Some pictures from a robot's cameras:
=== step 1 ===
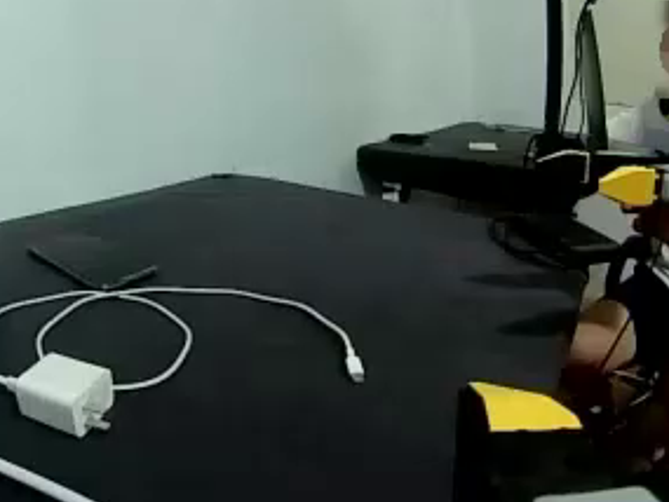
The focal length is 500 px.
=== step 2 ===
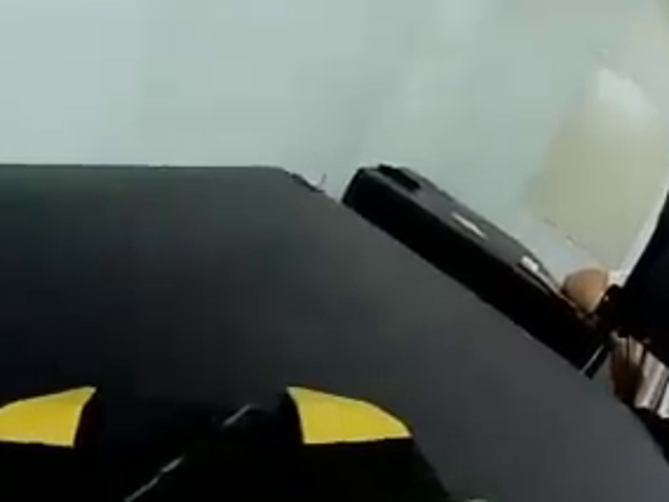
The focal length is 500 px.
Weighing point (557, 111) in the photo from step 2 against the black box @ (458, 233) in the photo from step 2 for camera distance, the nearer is the black box @ (458, 233) in the photo from step 2.
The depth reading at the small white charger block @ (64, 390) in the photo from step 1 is twenty-five centimetres.
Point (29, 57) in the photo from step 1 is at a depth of fifty-seven centimetres.
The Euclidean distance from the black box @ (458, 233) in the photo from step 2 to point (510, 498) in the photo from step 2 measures ninety-two centimetres.
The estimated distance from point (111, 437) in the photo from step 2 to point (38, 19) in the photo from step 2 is eighteen centimetres.
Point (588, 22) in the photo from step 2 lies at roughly one hundred ninety centimetres from the camera.
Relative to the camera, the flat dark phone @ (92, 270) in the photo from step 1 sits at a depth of forty-six centimetres.
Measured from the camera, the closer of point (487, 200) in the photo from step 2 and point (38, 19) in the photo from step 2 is point (38, 19) in the photo from step 2.
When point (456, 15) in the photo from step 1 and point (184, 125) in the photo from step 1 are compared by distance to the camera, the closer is point (184, 125) in the photo from step 1.
